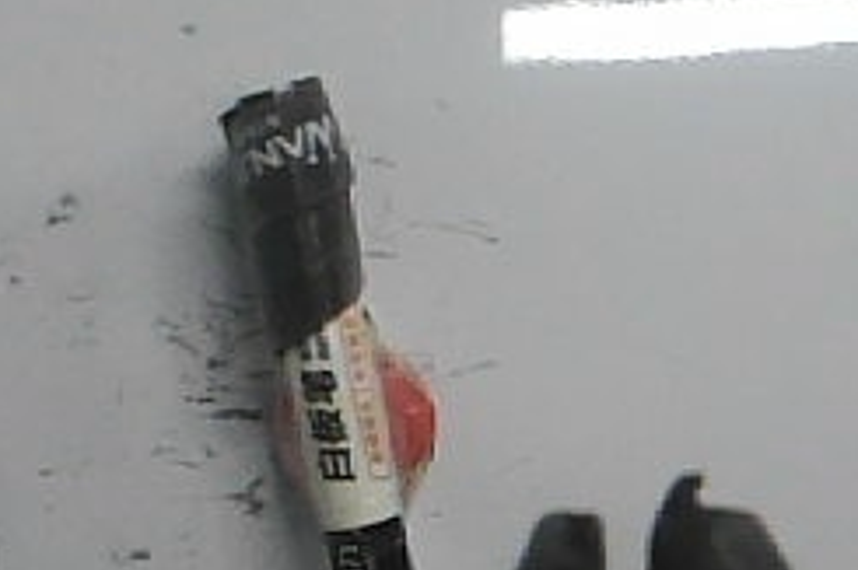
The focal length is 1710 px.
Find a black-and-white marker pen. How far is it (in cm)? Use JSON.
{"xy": [285, 145], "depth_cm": 30.3}
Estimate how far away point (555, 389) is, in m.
0.34
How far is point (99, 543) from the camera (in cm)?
33.1
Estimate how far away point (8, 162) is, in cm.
32.3
